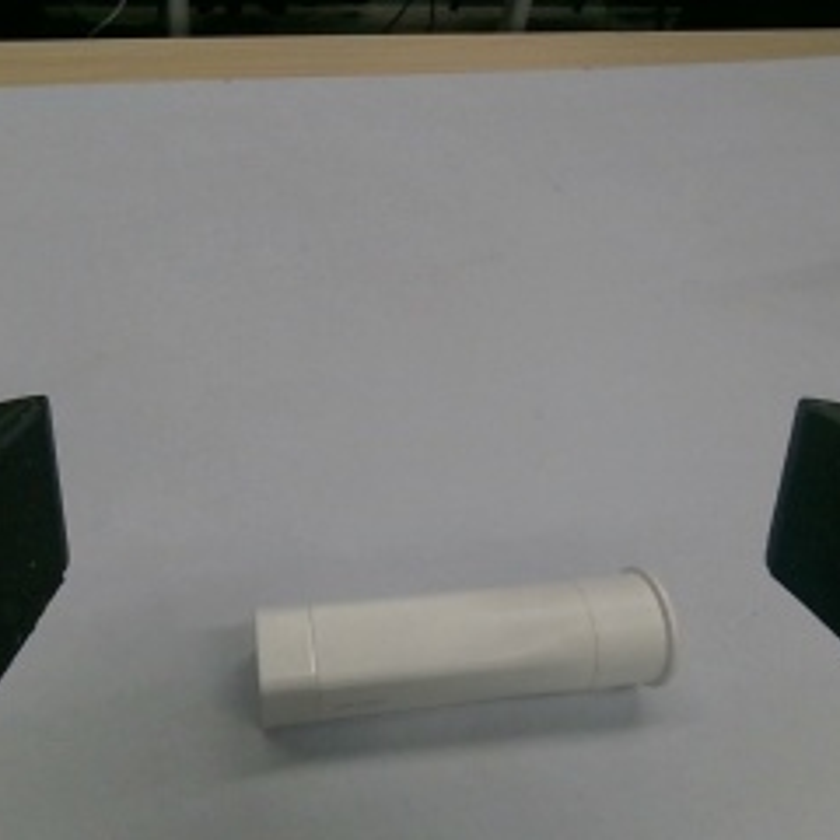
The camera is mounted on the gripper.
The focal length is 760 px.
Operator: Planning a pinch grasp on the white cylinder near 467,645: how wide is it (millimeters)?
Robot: About 22 millimetres across.
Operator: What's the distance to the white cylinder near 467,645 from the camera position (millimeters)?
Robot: Depth: 158 millimetres.
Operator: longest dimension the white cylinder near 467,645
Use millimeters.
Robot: About 89 millimetres, I think.
